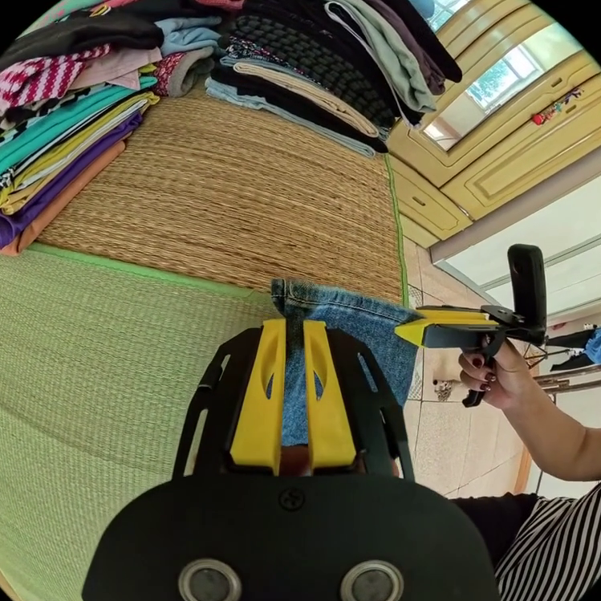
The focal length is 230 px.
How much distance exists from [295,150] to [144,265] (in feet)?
1.353

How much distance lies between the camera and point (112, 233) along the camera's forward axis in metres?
0.279

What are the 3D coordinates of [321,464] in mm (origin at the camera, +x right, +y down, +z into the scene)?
(7, 49, 57)

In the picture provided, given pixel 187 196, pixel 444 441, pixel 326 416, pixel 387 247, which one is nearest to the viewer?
pixel 326 416

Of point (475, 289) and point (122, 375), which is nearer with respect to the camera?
point (122, 375)

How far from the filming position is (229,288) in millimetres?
321

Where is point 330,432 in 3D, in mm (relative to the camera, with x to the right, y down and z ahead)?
(10, 42, 65)

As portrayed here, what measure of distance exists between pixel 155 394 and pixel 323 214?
41.8cm

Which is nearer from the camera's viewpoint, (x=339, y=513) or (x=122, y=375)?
(x=339, y=513)

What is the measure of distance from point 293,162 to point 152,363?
1.545 ft

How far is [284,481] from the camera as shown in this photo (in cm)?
4.6

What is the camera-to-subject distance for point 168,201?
329 millimetres

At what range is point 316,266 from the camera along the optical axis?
0.384m

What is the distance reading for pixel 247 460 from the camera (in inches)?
2.18

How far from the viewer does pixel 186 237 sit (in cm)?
32.1

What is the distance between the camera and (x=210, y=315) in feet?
0.982

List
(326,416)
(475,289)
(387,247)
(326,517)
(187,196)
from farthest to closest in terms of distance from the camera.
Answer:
(475,289), (387,247), (187,196), (326,416), (326,517)

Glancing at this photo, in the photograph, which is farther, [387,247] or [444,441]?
[444,441]

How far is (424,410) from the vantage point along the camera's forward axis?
1301 millimetres

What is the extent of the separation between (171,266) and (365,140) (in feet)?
1.930

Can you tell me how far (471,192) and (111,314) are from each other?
1829 mm

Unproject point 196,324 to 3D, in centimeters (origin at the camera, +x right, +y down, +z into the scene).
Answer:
(-14.3, 3.0, 28.8)

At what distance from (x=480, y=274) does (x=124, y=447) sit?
257.5 centimetres
